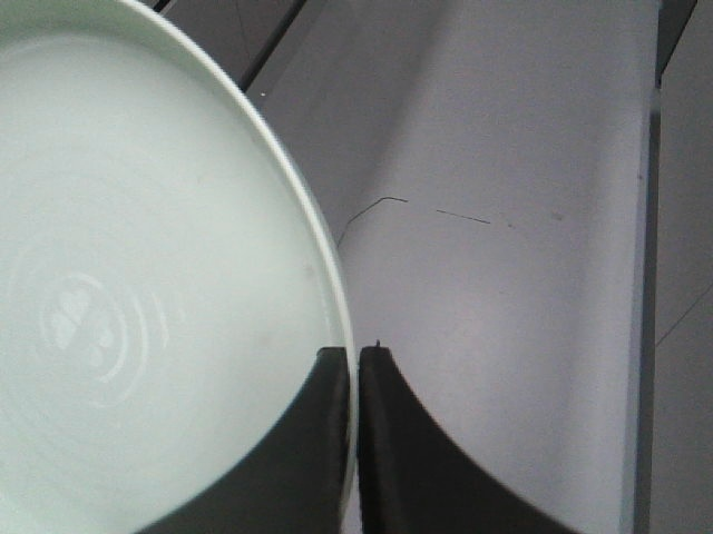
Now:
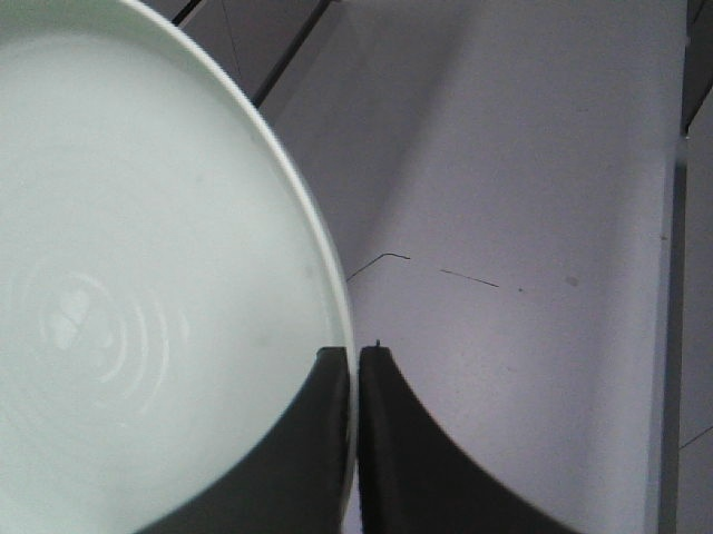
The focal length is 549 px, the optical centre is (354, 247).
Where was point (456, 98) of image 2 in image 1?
[446, 58]
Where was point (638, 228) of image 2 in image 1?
[616, 168]
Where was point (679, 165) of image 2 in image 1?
[653, 113]
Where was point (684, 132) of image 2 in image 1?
[658, 84]
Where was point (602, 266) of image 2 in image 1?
[583, 202]
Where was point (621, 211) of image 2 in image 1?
[600, 154]
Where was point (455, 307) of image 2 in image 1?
[450, 241]
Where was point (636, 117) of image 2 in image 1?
[614, 71]
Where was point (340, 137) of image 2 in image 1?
[339, 95]
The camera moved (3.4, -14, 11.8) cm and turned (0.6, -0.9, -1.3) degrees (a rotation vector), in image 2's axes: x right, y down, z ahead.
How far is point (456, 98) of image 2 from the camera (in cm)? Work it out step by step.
In image 1: (446, 58)
Lens distortion: small
Without the rotation = (446, 58) rotated by (-0.6, 0.9, 1.3) degrees = (459, 66)
Shift in y = 66 − 98 = -32 px
Pixels from centre = 66 − 247 = -181 px
Depth = (focal length × move down − pixels from centre × move ahead) / shift = (549 × (-14) − (-181) × 11.8) / (-32) = (-7686 − (-2135.8)) / (-32) = -5550.2 / (-32) = 173.4 cm
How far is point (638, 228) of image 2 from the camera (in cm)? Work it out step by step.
In image 1: (616, 168)
Lens distortion: small
Without the rotation = (616, 168) rotated by (-0.6, 0.9, 1.3) degrees = (628, 179)
Shift in y = 179 − 228 = -49 px
Pixels from centre = 179 − 247 = -68 px
Depth = (focal length × move down − pixels from centre × move ahead) / shift = (549 × (-14) − (-68) × 11.8) / (-49) = (-7686 − (-802.4)) / (-49) = -6883.6 / (-49) = 140.5 cm
